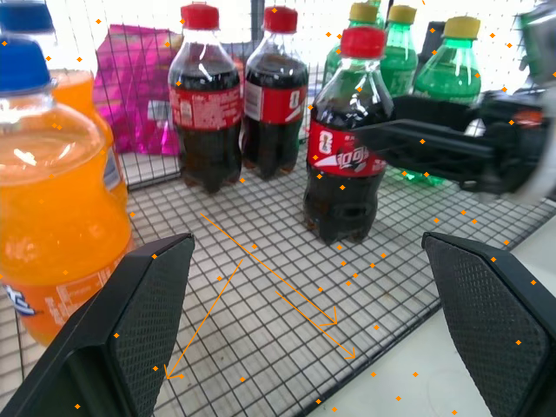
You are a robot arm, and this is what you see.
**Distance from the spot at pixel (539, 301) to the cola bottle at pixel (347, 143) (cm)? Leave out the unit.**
18.0

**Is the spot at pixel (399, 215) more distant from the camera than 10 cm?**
yes

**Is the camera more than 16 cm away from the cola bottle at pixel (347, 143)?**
yes

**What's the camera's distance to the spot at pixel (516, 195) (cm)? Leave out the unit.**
18.5

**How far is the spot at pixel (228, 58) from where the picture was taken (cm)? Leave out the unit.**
28.8

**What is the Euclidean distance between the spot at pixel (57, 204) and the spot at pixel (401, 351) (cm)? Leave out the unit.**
20.1

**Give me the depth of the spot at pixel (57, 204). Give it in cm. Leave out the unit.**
14.3

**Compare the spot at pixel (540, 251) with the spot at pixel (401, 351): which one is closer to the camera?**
spot at pixel (401, 351)

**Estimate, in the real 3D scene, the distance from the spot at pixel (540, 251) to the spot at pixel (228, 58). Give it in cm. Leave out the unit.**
31.5

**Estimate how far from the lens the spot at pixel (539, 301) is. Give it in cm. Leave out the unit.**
6.3

